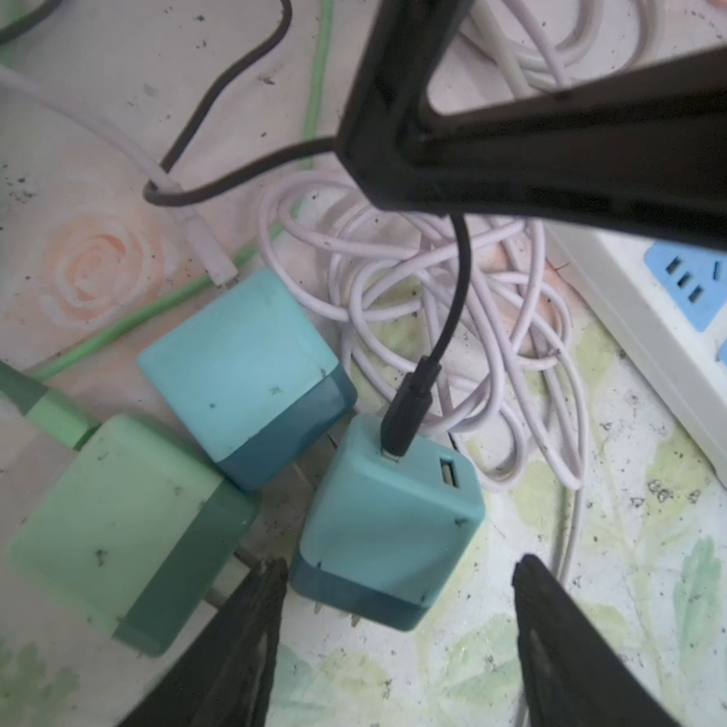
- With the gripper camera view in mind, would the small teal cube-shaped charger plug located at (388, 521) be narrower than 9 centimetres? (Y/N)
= Y.
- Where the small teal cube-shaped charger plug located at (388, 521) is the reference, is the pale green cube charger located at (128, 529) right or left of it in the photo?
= left
